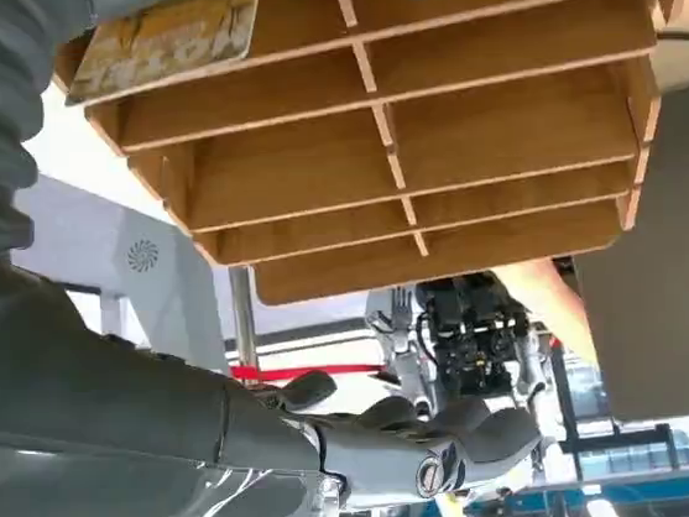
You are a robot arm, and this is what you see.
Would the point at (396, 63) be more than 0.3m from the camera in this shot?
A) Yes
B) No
B) No
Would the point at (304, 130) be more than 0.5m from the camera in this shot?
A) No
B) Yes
A) No
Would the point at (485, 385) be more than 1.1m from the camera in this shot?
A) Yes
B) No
A) Yes
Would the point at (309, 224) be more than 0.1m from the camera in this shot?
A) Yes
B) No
A) Yes
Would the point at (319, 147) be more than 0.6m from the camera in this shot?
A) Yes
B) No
B) No
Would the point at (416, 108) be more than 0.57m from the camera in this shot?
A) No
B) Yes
A) No
